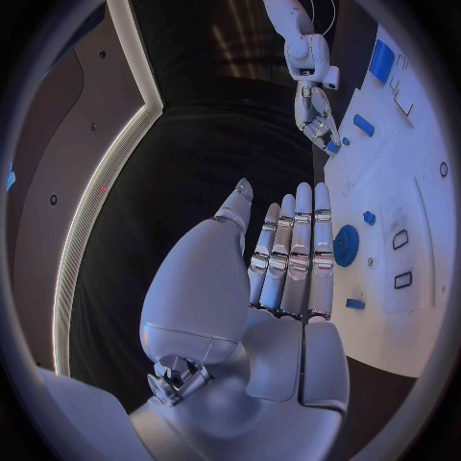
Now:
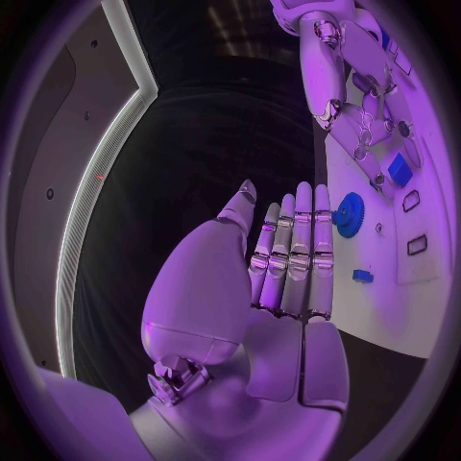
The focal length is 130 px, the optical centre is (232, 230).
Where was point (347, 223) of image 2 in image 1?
[343, 254]
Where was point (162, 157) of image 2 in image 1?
[166, 175]
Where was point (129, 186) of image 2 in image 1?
[132, 201]
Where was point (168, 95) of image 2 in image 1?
[173, 113]
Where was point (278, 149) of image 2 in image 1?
[278, 171]
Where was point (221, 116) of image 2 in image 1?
[224, 137]
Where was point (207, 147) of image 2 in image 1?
[211, 168]
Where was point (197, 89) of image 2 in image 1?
[201, 108]
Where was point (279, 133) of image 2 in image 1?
[280, 155]
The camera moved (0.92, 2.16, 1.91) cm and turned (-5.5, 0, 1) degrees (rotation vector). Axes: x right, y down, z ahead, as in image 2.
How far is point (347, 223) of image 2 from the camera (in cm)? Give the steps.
Same point in image 1: (343, 254)
Lens distortion: too large to triangulate
Depth by eye: about 15.6 cm
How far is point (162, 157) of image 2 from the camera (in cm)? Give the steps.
Same point in image 1: (166, 175)
Lens distortion: too large to triangulate
Depth by eye: about 79.6 cm
